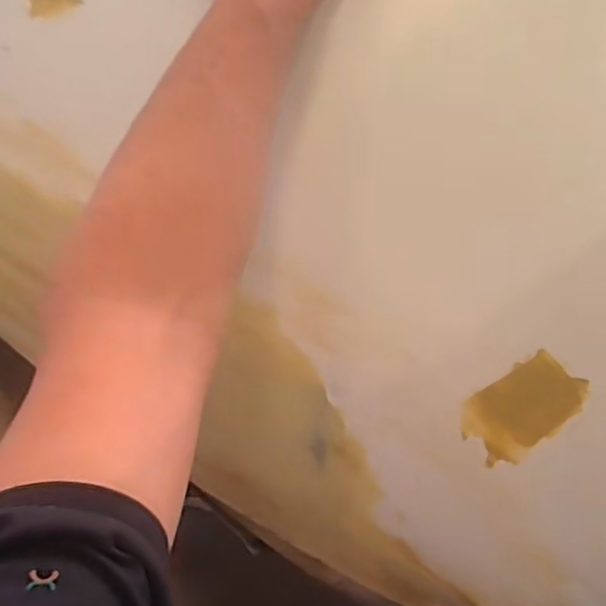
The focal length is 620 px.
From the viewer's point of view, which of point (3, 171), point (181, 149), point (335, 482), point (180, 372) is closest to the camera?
point (180, 372)

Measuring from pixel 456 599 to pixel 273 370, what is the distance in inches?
8.29

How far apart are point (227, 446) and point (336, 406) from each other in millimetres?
99

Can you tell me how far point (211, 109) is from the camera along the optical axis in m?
0.380

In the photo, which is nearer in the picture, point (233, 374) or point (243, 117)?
point (243, 117)

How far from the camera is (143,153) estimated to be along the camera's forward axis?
0.356 metres

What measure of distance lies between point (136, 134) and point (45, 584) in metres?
0.232

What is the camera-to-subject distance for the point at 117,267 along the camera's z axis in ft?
1.064

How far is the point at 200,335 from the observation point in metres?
0.339

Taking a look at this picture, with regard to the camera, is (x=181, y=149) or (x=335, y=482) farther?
(x=335, y=482)

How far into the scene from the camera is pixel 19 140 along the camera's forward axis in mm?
515

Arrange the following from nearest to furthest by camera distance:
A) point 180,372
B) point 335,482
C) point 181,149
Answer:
point 180,372 → point 181,149 → point 335,482

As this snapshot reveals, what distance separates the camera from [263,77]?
403 mm

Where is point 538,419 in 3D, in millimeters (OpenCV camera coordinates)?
(157, 77, 388)

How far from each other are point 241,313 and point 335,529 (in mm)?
168

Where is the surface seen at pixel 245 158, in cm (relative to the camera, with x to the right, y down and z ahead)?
(-2.9, -8.0, 39.1)

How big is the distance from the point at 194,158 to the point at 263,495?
238mm

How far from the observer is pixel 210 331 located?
34.6cm

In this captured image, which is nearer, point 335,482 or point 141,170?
point 141,170

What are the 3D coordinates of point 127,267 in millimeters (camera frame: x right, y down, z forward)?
(-80, -14, 326)

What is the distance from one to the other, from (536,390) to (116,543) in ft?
0.883

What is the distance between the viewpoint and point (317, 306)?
0.439 meters

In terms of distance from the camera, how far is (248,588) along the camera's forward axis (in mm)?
1142
